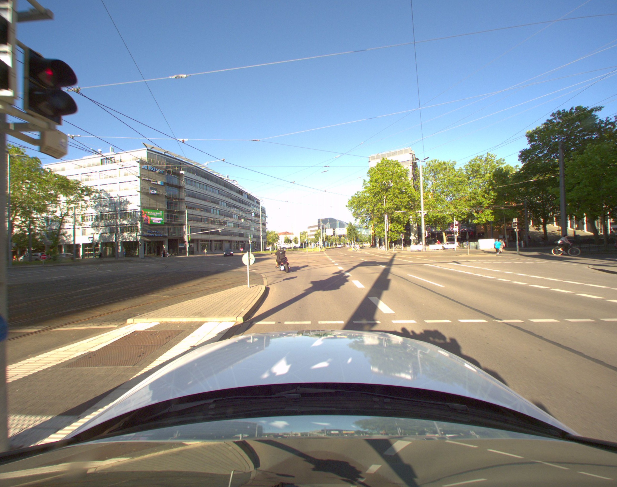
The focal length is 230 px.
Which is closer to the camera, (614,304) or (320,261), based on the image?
(614,304)

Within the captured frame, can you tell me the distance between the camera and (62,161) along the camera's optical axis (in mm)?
2149

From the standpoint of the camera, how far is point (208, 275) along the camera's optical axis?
1330 centimetres

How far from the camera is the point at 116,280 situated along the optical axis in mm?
12459

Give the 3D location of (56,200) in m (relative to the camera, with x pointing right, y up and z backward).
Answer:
(-41.75, 6.66, -37.58)

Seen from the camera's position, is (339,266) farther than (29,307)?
Yes

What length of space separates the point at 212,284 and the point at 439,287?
29.1ft

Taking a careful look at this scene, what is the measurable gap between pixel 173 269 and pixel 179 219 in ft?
161

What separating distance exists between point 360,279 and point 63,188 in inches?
2237

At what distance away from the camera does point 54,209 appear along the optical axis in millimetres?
42634

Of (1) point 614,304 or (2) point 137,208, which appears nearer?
(1) point 614,304

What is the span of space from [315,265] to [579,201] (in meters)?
26.4

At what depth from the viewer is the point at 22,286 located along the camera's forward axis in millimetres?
11328

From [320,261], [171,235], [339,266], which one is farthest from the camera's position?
[171,235]

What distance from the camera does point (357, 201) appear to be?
2035 inches

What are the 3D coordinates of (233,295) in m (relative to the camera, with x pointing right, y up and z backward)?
(-2.26, -1.51, -6.59)

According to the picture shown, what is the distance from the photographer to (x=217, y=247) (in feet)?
244

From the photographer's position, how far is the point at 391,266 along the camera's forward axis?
48.3 ft

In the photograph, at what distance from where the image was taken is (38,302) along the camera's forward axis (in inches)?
293

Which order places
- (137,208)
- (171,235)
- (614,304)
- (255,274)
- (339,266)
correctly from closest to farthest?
(614,304) → (255,274) → (339,266) → (137,208) → (171,235)

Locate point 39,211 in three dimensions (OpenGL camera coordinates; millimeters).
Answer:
(-44377, 4941, -37522)

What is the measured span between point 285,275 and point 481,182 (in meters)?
53.7

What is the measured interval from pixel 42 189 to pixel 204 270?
41779mm
